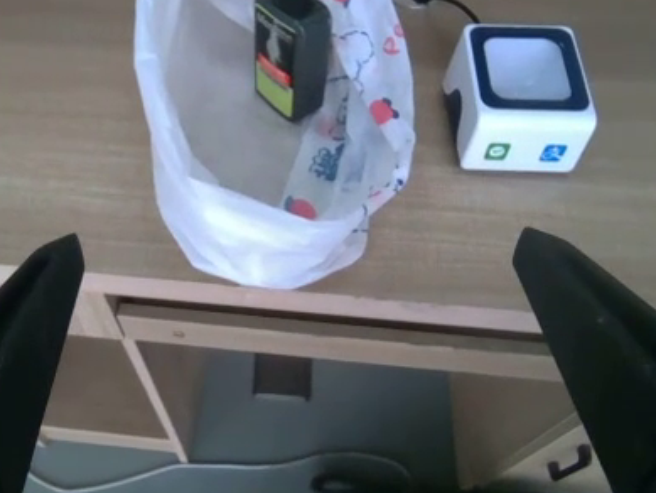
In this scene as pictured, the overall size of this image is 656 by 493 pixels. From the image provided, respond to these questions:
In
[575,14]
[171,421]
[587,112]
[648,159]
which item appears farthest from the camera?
[171,421]

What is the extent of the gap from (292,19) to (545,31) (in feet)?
0.697

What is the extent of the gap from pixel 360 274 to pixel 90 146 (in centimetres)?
25.3

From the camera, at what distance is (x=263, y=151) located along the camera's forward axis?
0.476m

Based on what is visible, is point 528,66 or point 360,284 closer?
point 360,284

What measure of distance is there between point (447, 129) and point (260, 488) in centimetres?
73.9

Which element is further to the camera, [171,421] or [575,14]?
[171,421]

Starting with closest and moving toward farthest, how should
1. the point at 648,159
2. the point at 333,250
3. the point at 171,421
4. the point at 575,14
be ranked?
the point at 333,250 < the point at 648,159 < the point at 575,14 < the point at 171,421

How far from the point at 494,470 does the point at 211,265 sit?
72.6cm

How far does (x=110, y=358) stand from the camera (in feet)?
3.102

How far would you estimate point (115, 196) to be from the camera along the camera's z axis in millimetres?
432

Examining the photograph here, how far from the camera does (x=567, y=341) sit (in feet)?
0.379

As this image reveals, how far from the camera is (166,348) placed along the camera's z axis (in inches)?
28.14

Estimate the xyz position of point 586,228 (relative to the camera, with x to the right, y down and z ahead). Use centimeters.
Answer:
(19.4, -1.2, 46.8)

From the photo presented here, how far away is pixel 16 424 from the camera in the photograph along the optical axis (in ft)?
0.282

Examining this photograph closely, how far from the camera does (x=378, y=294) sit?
1.335 ft

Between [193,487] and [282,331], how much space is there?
0.634 meters

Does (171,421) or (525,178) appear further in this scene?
(171,421)

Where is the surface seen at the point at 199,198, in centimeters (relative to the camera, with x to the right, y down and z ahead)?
(-7.5, -2.7, 32.1)

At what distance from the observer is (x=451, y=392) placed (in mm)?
1120

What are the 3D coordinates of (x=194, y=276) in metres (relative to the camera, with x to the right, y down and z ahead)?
(-0.097, 0.022, 0.396)

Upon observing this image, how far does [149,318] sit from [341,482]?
662mm

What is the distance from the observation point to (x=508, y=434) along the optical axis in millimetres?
887
